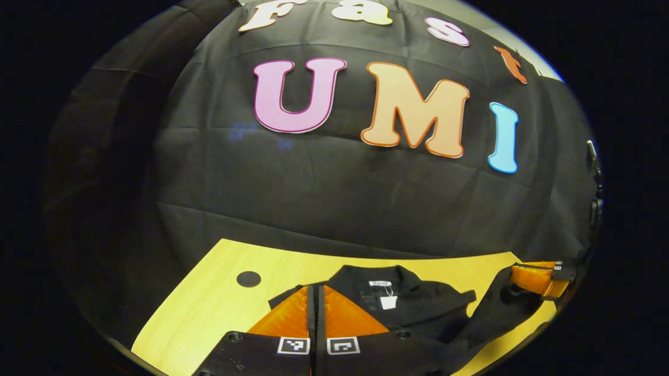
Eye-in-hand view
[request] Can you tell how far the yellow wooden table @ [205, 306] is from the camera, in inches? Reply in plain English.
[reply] The distance between the lens and the yellow wooden table @ [205, 306] is 8.1 in.
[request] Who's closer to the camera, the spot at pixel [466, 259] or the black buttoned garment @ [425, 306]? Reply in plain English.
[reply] Measured from the camera, the closer of the spot at pixel [466, 259] and the black buttoned garment @ [425, 306] is the black buttoned garment @ [425, 306].
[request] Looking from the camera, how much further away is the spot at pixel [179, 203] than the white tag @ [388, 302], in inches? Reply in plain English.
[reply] The difference in camera distance, the spot at pixel [179, 203] minus the white tag @ [388, 302], is 9.6 in.
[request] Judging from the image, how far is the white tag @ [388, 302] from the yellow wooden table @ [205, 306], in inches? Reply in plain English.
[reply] In the real scene, the white tag @ [388, 302] and the yellow wooden table @ [205, 306] are separated by 13.5 in, point to point.
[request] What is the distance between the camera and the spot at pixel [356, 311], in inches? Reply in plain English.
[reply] The spot at pixel [356, 311] lies at roughly 3.4 in from the camera.
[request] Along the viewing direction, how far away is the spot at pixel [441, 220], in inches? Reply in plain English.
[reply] The estimated depth of the spot at pixel [441, 220] from the camera is 20.4 in.
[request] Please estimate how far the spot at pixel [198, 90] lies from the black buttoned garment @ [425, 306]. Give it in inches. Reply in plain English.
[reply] In the real scene, the spot at pixel [198, 90] and the black buttoned garment @ [425, 306] are separated by 39.3 in, point to point.
